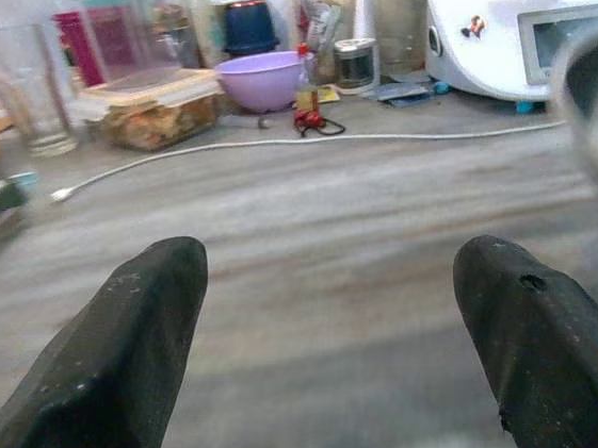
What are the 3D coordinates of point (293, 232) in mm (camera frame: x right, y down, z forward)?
(-4, 6, 302)

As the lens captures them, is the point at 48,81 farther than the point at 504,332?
Yes

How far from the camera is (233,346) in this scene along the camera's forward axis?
8.33 inches

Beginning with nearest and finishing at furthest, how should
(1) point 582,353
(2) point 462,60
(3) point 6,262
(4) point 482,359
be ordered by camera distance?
(1) point 582,353, (4) point 482,359, (3) point 6,262, (2) point 462,60

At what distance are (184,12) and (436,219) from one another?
53.7 centimetres

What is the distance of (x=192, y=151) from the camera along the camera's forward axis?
18.91 inches

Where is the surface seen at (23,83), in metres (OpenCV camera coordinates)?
(-0.328, -0.168, 0.524)

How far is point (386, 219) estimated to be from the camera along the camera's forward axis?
0.302 metres

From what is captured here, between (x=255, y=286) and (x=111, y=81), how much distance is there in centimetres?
41.5

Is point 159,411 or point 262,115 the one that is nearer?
point 159,411

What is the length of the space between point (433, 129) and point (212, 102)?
0.835ft

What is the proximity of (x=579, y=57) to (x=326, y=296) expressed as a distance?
157 mm

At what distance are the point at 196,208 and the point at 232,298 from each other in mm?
133

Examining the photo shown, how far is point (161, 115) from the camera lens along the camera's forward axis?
18.98 inches

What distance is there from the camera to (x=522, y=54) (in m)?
0.455

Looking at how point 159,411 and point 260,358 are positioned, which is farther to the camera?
point 260,358

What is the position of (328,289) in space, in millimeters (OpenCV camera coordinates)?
(17, 37, 242)

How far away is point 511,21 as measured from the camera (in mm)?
464

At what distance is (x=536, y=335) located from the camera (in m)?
0.068

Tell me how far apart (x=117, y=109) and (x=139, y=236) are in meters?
0.211

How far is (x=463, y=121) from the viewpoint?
1.519 feet

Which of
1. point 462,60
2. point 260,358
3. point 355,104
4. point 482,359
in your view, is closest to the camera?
point 482,359

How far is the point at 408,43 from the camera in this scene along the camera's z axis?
26.40 inches
